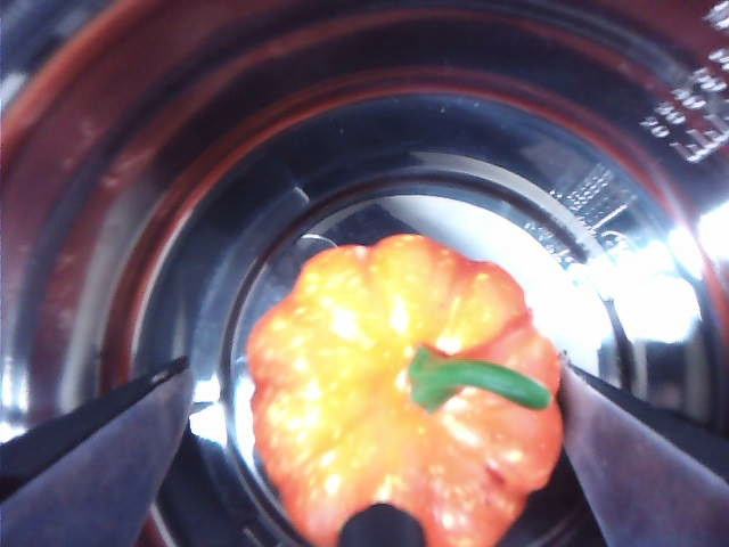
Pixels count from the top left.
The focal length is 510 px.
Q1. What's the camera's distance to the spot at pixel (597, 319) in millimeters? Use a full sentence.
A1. Looking through the camera, the spot at pixel (597, 319) is about 162 mm away.

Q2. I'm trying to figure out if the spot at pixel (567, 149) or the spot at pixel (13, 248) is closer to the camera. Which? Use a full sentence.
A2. Looking at the spot at pixel (567, 149) and the spot at pixel (13, 248), the camera sits closer to the spot at pixel (13, 248).

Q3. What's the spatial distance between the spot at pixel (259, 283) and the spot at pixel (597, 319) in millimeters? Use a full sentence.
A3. The segment joining the spot at pixel (259, 283) and the spot at pixel (597, 319) has a length of 108 mm.

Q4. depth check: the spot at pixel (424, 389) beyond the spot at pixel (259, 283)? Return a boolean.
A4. false

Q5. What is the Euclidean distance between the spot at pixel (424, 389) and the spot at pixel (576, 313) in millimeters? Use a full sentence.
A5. The actual distance between the spot at pixel (424, 389) and the spot at pixel (576, 313) is close to 90 mm.

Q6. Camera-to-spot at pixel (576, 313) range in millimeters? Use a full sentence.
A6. Along the camera's viewing axis, the spot at pixel (576, 313) is 162 mm out.

